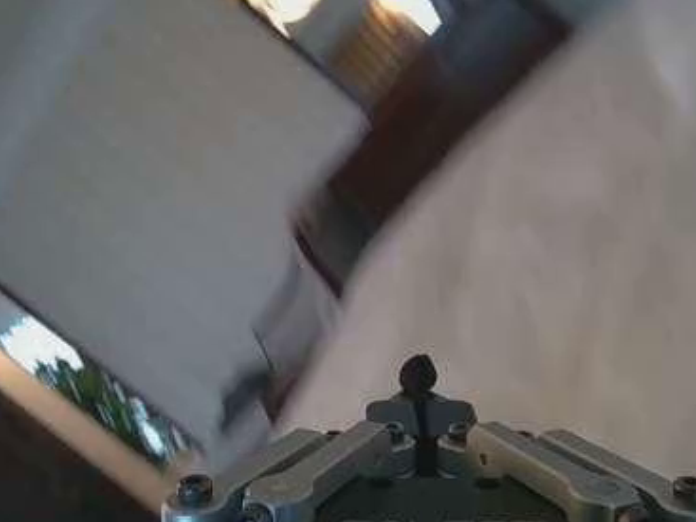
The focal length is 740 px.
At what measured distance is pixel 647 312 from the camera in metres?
0.402

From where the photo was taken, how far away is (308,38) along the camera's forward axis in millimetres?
3483

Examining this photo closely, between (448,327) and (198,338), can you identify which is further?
(198,338)

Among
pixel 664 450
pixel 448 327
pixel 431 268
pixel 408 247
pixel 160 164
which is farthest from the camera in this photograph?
pixel 160 164

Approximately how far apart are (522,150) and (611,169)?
41.1cm

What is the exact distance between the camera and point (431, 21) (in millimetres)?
3311

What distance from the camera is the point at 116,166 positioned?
4044 millimetres

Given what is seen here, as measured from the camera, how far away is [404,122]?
3.086 metres

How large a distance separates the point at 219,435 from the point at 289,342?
2.201ft

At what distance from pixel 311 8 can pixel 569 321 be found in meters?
3.207

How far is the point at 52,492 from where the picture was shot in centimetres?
476.6

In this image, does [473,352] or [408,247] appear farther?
[408,247]

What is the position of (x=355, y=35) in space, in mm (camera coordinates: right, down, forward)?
(39, -1047, 3425)

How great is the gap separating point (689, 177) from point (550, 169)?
330mm

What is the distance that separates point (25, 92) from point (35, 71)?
0.458ft

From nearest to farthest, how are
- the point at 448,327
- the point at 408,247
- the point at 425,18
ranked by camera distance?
the point at 448,327, the point at 408,247, the point at 425,18

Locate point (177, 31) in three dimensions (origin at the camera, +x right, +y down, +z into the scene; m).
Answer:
(-0.835, -1.130, 3.664)

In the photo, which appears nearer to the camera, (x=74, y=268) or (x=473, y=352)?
(x=473, y=352)

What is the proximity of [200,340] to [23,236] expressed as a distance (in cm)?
119.1

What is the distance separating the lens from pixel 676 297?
0.387 metres

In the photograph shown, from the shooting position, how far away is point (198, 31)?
3637 mm

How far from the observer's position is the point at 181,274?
165.04 inches

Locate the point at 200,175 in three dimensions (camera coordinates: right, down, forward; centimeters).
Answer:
(-77.1, -44.9, 393.5)
